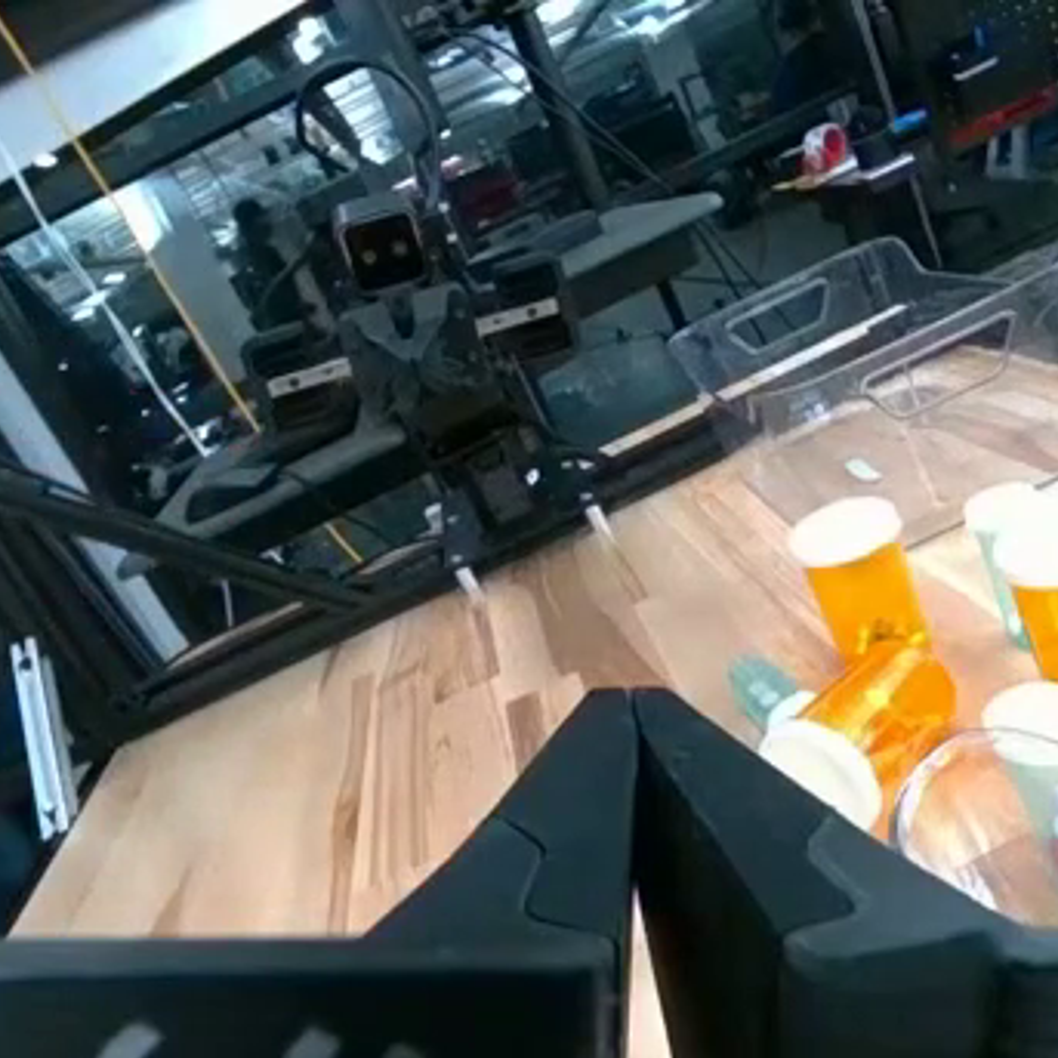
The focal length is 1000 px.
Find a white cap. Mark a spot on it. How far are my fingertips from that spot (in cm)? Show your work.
Where the fingertips would meet: at (639, 724), depth ≈ 10.9 cm
White cap: at (843, 529), depth ≈ 40.3 cm
Forward = object depth − fingertip depth = 40.3 − 10.9 = 29.4 cm
Right of the fingertips ≈ 11.1 cm
Down from the fingertips ≈ -2.9 cm
Straight-line distance = √(forward² + right² + down²) = √(29.4² + 11.1² + (-2.9)²) = 31.6 cm
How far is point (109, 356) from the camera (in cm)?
371.6
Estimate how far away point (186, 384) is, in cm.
379.0
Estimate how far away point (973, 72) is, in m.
2.13
